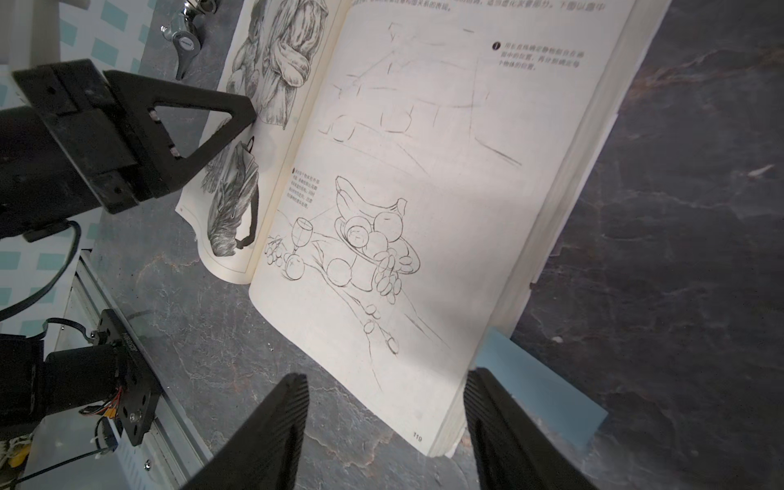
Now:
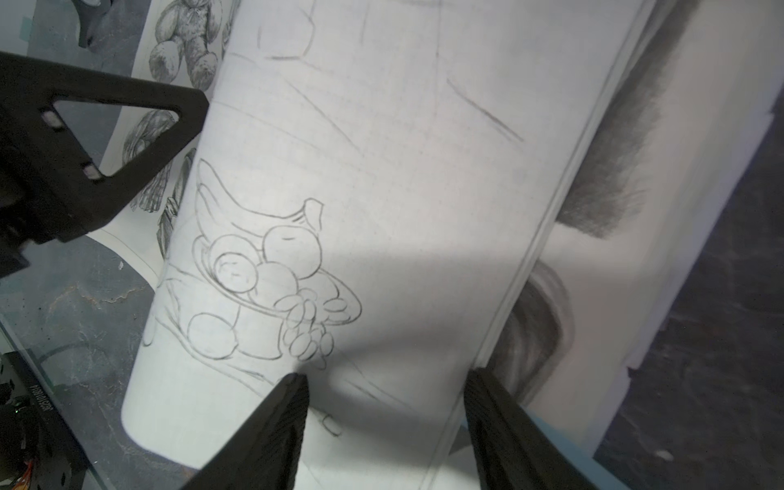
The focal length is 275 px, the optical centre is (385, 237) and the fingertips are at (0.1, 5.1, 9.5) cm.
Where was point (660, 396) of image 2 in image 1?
[555, 300]
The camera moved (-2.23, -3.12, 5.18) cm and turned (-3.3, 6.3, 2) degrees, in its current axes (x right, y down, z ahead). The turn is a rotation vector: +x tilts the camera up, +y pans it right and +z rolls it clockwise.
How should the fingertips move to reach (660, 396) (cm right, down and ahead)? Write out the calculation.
Match in image 1: (555, 300)
Lens distortion: small
Without the rotation = (555, 300) rotated by (3.3, -6.3, -2) degrees = (516, 275)
Shift in x = 516 - 660 = -144 px
Pixels from centre = 516 - 385 = 131 px
Depth = (focal length * move right - pixels from centre * move ahead) / shift = (275 * (-2.23) - 131 * 5.18) / (-144) = (-613.25 - 678.58) / (-144) = -1291.83 / (-144) = 9.0 cm
Right of the camera: about 9.0 cm
Down from the camera: about 4.9 cm
Offset = (right, down, depth) - fingertips = (9.0, 4.9, 9.0) - (0.1, 5.1, 9.5) = (8.9, -0.2, -0.5) cm
Between the fingers? no
